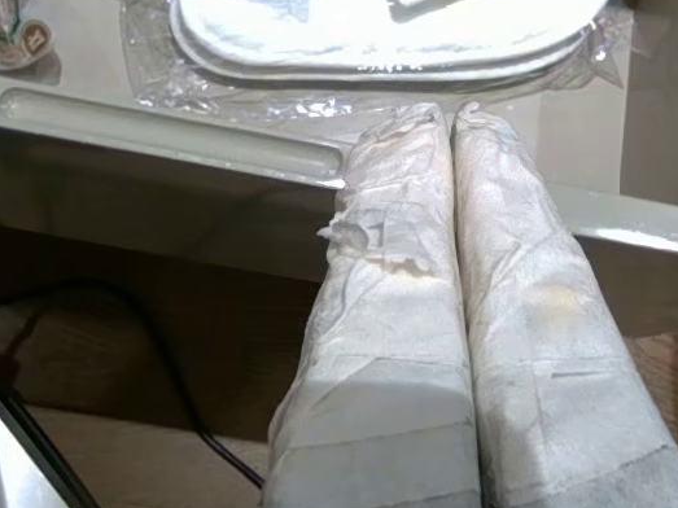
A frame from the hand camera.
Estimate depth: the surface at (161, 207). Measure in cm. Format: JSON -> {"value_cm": 36.6}
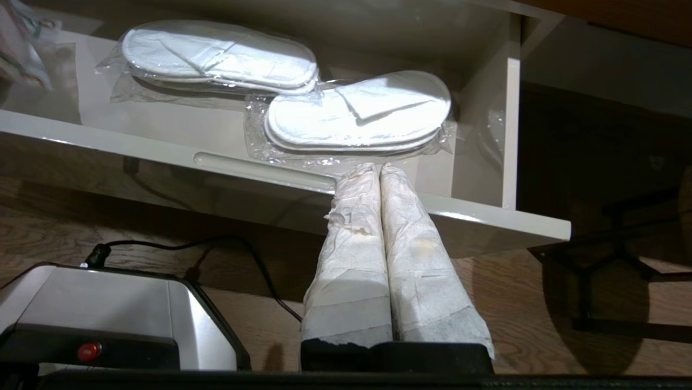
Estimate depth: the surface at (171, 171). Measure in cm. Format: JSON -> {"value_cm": 31.1}
